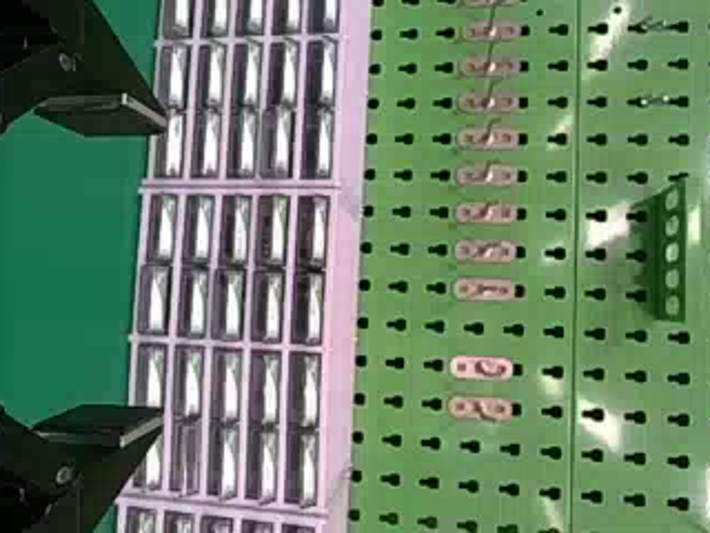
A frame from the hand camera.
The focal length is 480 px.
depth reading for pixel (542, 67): 61.9 cm.
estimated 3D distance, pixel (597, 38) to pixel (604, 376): 43.6 cm.
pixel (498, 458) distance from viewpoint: 58.8 cm.
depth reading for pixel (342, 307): 55.1 cm.
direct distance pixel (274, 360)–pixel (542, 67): 50.3 cm.
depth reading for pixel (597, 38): 60.8 cm.
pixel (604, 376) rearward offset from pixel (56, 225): 14.5 cm.
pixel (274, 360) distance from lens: 49.1 cm.
